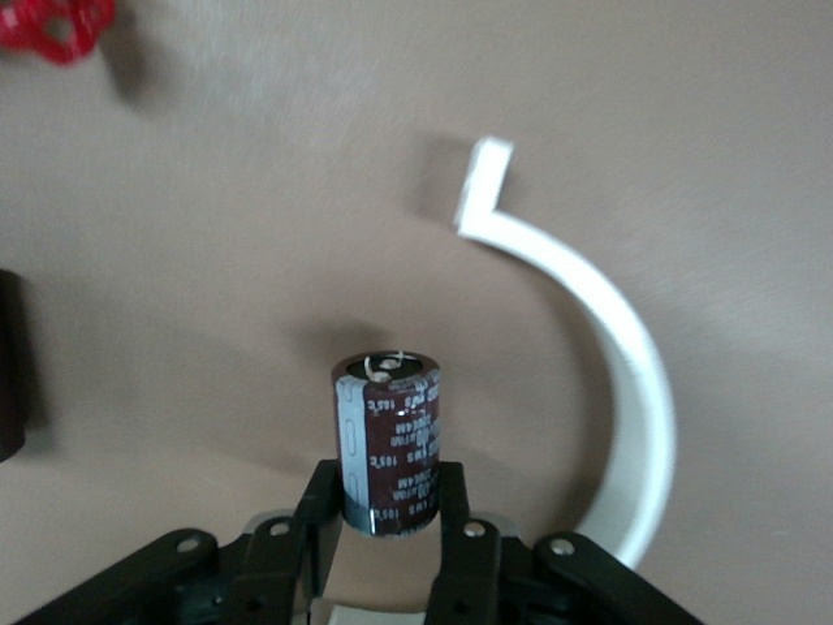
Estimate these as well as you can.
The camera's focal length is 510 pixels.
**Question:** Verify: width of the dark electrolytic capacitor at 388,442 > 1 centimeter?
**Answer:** Yes.

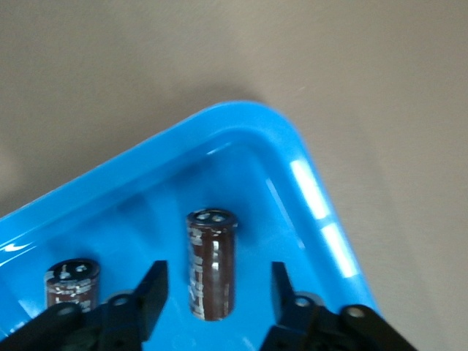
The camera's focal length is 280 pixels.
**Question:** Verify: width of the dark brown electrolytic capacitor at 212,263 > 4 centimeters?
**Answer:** No.

